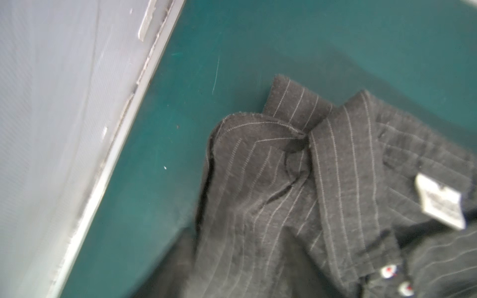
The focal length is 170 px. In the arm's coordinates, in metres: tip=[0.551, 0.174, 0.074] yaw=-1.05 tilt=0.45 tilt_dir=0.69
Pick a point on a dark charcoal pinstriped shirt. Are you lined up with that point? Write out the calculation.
Dark charcoal pinstriped shirt: pixel (312, 167)
Where the gripper would land: (239, 203)
Gap right in the image ≈ 0.055 m
Gap up in the image ≈ 0.036 m
Image right, in the arm's axes = (cos(yaw), sin(yaw)) = (cos(-1.05), sin(-1.05)) = (0.498, -0.867)
Image up, in the arm's axes = (-sin(yaw), cos(yaw)) = (0.867, 0.498)
Move = gap right × image right + gap up × image up = 0.055 × (0.498, -0.867) + 0.036 × (0.867, 0.498) = (0.059, -0.030) m
Target = tip + move = (0.551, 0.174) + (0.059, -0.030) = (0.610, 0.144) m
Length of the move = √(0.059² + (-0.030)²) = 0.066 m
Lined up (within 0.02 m)? 0.066 ≥ 0.02, so no
